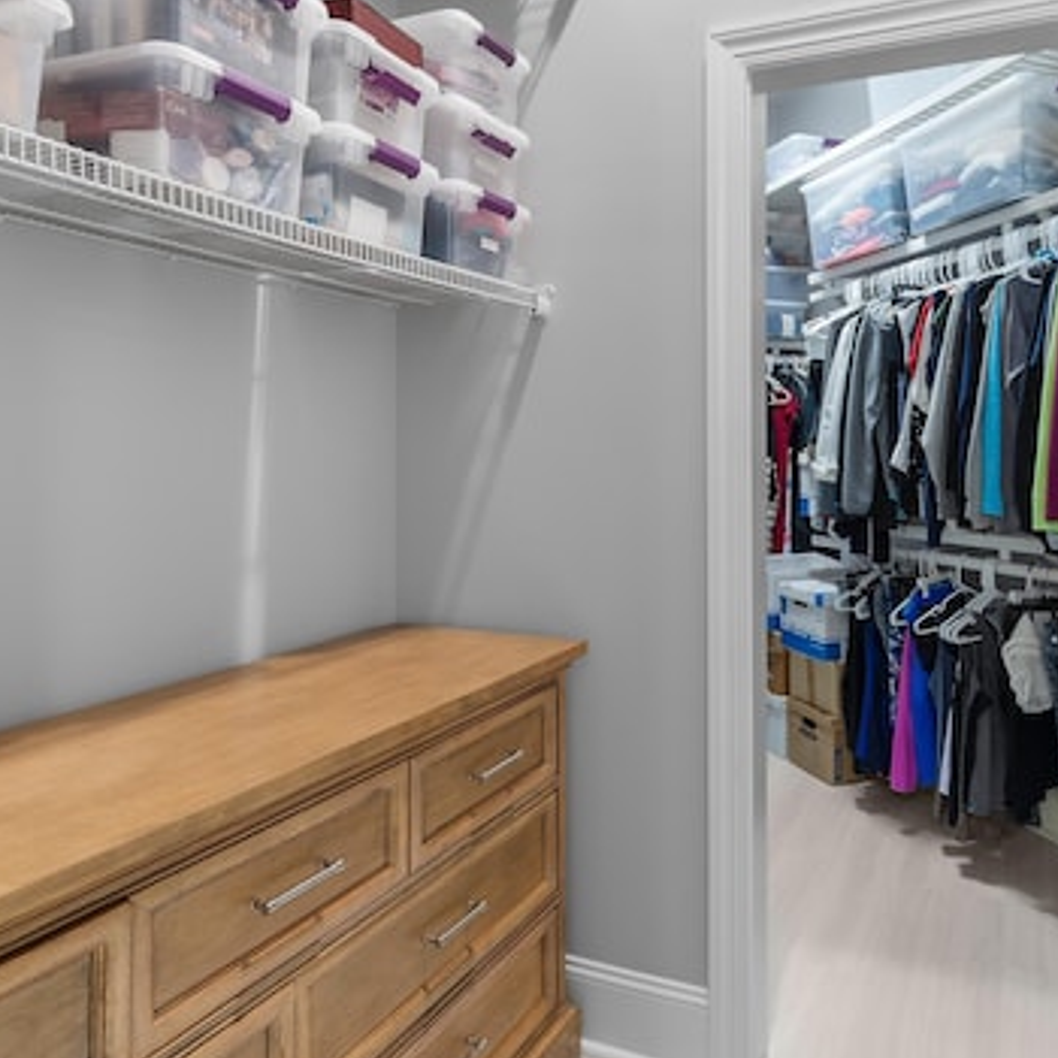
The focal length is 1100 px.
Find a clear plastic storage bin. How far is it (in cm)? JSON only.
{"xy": [182, 119], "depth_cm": 129.2}
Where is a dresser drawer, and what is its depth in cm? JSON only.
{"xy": [421, 947], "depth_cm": 149.2}
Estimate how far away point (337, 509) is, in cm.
194.6
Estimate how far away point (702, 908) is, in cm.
188.2
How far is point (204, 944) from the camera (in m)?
1.176
